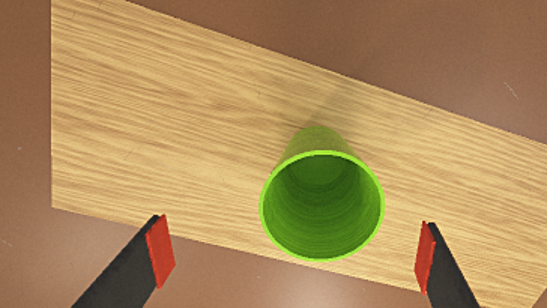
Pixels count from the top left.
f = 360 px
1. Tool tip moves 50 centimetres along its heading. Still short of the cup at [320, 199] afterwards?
No.
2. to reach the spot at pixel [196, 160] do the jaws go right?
No.
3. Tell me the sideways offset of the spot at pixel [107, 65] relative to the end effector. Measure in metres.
Probably 0.18 metres to the left.
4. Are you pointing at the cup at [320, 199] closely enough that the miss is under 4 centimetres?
No.
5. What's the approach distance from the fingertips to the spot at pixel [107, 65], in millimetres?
It's 212 millimetres.
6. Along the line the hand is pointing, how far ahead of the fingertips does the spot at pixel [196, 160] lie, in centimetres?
22 centimetres in the pointing direction.
